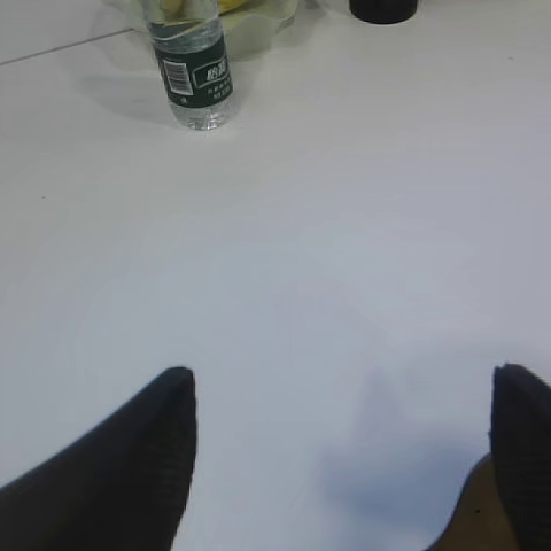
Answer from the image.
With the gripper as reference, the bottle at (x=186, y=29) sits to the left.
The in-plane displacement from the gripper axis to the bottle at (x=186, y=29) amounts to 12 centimetres left and 8 centimetres up.
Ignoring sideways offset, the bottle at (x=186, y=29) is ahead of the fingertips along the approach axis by 39 centimetres.
